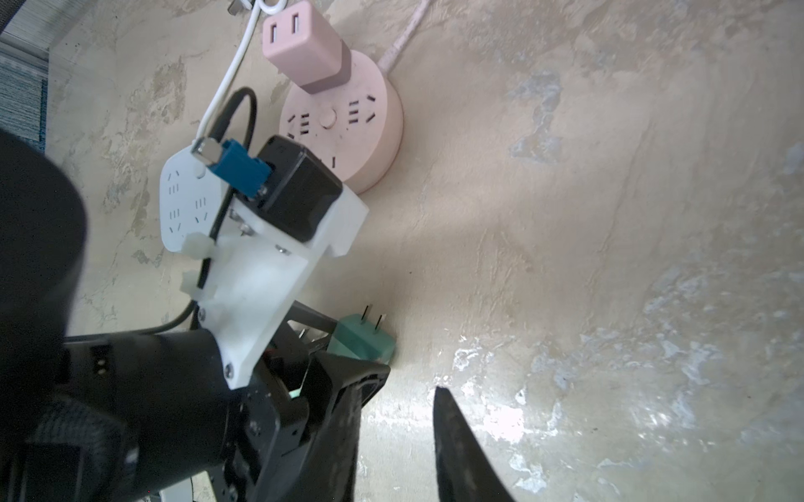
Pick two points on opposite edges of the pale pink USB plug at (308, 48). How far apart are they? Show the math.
Physical size ≈ 4.4 cm
Opposite edges: (281, 72), (333, 28)
Size in pixels = sqrt((333 - 281)^2 + (72 - 28)^2) = 68 px
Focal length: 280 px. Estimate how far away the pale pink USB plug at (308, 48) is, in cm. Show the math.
Depth = focal length * physical size / size in pixels = 280 * 4.4 / 68 = 18.1 cm
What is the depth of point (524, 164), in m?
0.18
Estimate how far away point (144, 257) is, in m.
0.36
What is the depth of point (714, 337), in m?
0.14
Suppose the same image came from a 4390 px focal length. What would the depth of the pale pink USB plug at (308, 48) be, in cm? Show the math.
Depth = focal length * physical size / size in pixels = 4390 * 4.4 / 68 = 284.1 cm
